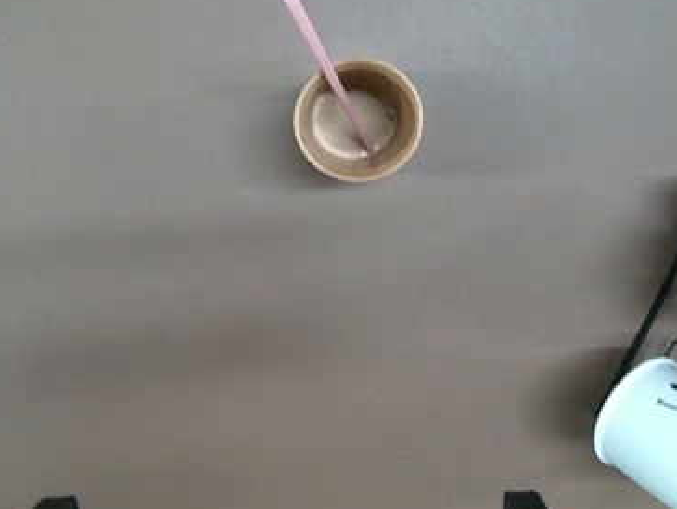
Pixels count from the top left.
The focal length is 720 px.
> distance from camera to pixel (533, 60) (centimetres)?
approximately 56.4 cm
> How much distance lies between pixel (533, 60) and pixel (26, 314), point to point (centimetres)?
approximately 47.0 cm
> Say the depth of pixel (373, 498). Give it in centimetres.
approximately 64.5 cm
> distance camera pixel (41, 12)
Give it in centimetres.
approximately 56.2 cm
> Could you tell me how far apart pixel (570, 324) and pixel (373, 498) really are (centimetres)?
approximately 23.2 cm
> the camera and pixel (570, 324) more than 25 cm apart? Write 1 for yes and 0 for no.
1
